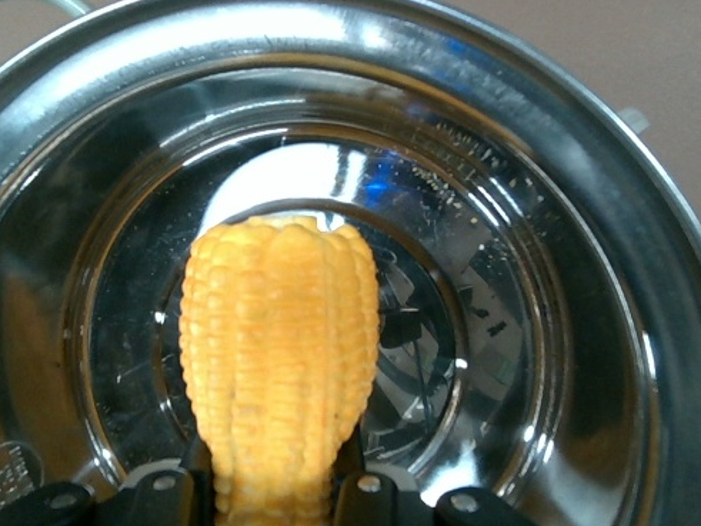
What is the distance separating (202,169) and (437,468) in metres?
0.145

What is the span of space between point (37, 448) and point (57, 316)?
4.7cm

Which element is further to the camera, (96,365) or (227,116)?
(96,365)

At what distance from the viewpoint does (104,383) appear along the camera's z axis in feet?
0.700

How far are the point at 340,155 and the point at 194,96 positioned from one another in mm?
58

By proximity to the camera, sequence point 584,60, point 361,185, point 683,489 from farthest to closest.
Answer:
point 584,60 → point 361,185 → point 683,489

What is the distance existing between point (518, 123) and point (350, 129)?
0.062m

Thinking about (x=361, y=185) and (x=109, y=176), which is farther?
(x=361, y=185)

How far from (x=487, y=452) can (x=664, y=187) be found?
0.384 ft

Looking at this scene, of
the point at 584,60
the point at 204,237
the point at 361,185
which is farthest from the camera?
the point at 584,60

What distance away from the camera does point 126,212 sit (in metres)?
0.197

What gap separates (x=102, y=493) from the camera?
0.685 ft

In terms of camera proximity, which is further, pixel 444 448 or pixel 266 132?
pixel 444 448

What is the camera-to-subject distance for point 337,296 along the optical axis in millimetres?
128

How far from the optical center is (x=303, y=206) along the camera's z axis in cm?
20.9

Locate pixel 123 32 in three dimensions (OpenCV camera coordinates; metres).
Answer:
(-0.057, -0.058, 0.134)

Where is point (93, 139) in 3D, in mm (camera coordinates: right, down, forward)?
(-77, -37, 159)

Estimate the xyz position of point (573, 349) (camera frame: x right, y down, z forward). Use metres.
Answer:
(0.071, 0.028, 0.182)

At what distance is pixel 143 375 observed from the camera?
0.724ft

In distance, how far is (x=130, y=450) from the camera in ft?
0.717

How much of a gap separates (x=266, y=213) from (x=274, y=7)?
89 millimetres

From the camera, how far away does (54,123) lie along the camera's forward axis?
14.4 cm

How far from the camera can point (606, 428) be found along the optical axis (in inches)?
6.78
